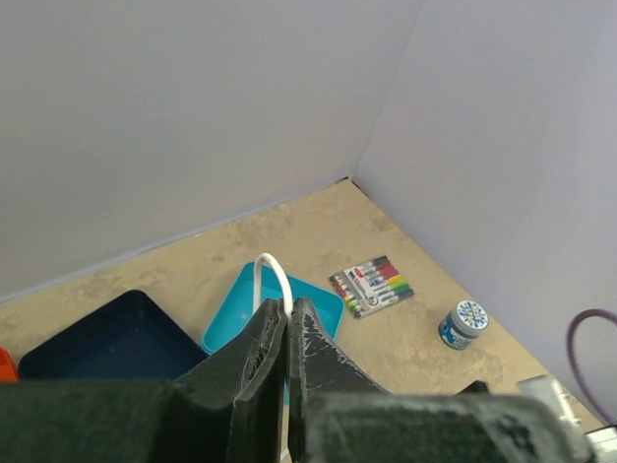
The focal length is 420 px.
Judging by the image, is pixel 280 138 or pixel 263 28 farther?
pixel 280 138

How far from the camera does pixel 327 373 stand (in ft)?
0.265

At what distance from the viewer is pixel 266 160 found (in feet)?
2.641

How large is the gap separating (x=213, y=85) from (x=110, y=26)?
0.165m

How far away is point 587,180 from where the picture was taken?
66.4 centimetres

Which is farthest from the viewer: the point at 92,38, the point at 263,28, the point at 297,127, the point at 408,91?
the point at 408,91

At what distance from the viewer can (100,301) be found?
2.197ft

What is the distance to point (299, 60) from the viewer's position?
685mm

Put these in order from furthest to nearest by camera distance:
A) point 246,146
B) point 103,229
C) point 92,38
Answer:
1. point 246,146
2. point 103,229
3. point 92,38

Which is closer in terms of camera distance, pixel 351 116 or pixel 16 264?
pixel 16 264

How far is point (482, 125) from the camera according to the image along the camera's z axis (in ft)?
2.528

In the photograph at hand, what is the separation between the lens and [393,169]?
972mm

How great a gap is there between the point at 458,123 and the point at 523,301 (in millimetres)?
369

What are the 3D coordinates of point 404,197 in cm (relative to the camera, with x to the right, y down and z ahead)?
(22.1, -7.8, 96.9)

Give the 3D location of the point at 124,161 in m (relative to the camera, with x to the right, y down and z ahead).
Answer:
(-0.264, -0.101, 0.608)

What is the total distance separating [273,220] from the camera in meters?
0.882

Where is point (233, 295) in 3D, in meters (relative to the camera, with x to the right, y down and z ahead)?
(-0.126, 0.107, 0.715)

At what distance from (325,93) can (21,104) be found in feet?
1.578

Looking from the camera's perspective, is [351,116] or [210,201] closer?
[210,201]

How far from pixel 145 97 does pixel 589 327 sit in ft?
2.656

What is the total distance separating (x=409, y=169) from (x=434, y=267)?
0.721 ft

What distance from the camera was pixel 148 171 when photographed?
64.9cm

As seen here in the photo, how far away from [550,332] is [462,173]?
34.5 centimetres
